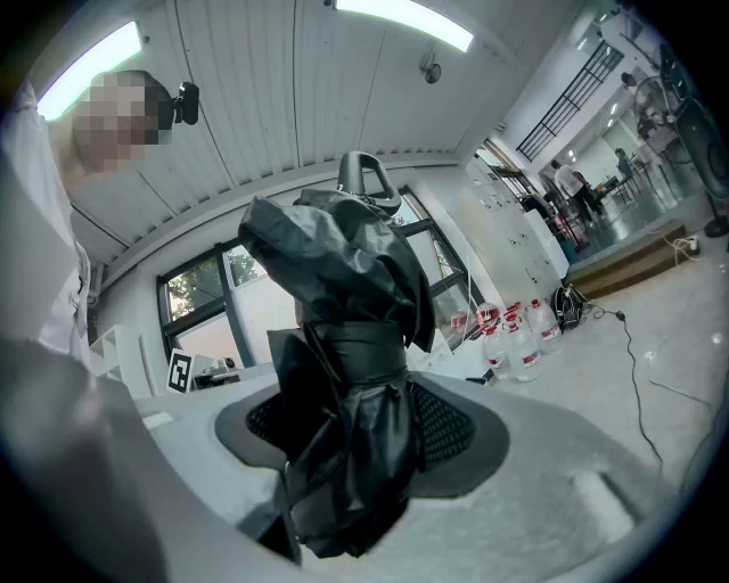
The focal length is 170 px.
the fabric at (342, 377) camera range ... 8 cm
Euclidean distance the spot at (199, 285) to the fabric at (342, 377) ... 226 cm
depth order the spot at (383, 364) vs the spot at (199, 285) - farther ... the spot at (199, 285)
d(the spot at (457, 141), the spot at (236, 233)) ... 343 cm
